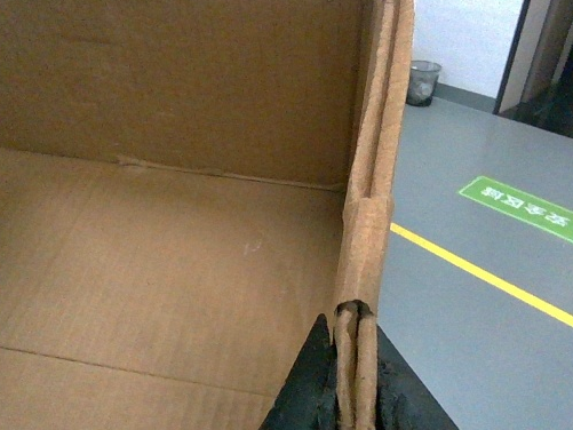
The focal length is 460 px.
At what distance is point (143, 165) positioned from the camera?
13.52 inches

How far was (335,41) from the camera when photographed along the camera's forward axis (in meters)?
0.222

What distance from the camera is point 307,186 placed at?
12.82 inches

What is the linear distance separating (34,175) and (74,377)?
0.537 ft

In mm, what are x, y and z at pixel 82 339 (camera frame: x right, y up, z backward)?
(-119, -73, -272)

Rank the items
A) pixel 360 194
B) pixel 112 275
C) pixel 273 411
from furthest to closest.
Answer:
pixel 112 275 > pixel 360 194 > pixel 273 411

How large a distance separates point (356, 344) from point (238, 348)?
0.195 metres

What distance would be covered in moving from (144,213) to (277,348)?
136mm

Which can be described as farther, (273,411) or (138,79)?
(138,79)

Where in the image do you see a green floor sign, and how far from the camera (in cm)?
(546, 220), 205.0 cm

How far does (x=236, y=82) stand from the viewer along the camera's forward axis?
0.257 m

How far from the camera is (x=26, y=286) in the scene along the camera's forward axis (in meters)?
0.295

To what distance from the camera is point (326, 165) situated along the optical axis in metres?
0.305

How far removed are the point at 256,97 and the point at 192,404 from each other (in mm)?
172

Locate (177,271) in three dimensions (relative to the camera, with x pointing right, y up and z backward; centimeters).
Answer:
(-6.9, -3.6, -29.5)

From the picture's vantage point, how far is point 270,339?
10.42 inches

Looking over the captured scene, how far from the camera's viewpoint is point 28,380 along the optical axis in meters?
0.258

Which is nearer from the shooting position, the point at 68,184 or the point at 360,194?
the point at 360,194
